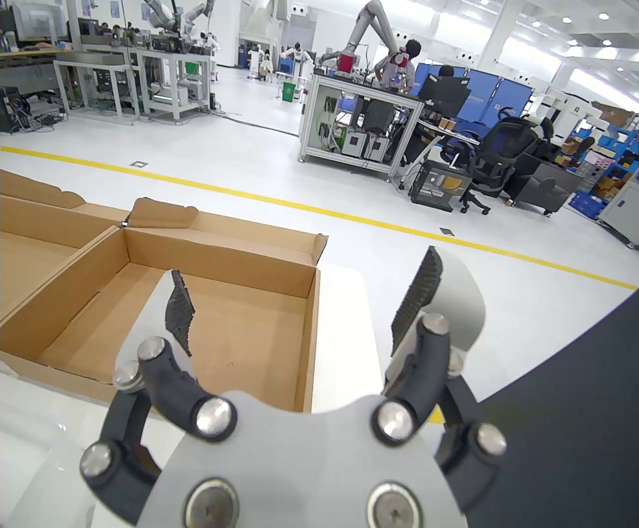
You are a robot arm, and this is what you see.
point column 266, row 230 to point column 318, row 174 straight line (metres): 2.3
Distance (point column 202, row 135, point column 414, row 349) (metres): 3.6
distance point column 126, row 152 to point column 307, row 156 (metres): 2.0
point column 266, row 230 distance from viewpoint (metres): 0.6
